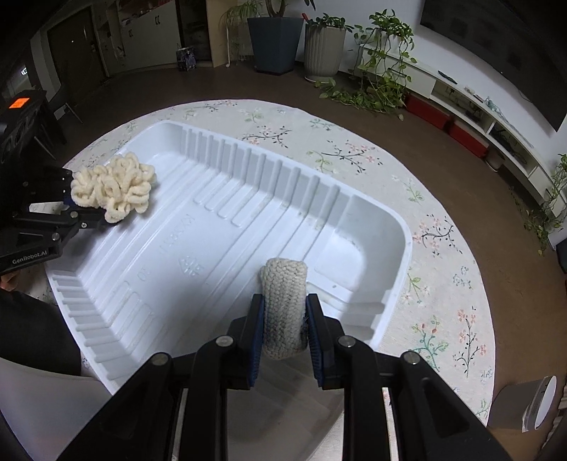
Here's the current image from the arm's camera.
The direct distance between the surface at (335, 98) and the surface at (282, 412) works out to 153 centimeters.
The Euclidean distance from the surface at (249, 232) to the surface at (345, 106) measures 136 centimeters.
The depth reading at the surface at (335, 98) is 115 centimeters.
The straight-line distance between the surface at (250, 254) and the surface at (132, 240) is 10 centimeters.
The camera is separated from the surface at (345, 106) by 112 centimeters.
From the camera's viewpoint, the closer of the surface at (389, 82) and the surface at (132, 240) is the surface at (132, 240).
